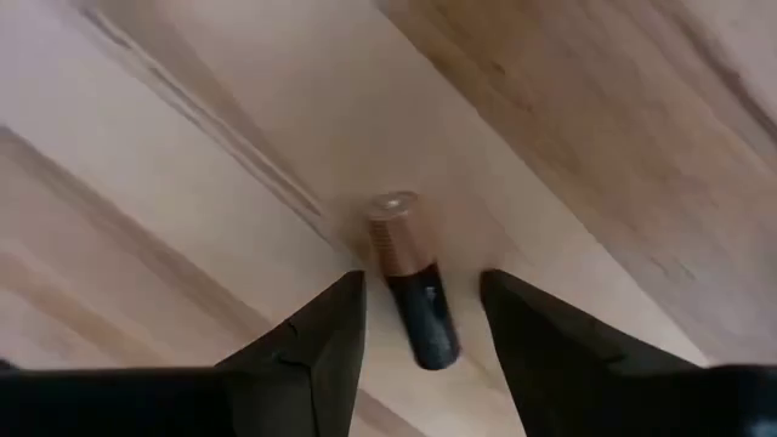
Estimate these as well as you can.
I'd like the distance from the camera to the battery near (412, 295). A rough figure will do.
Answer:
0.11 meters
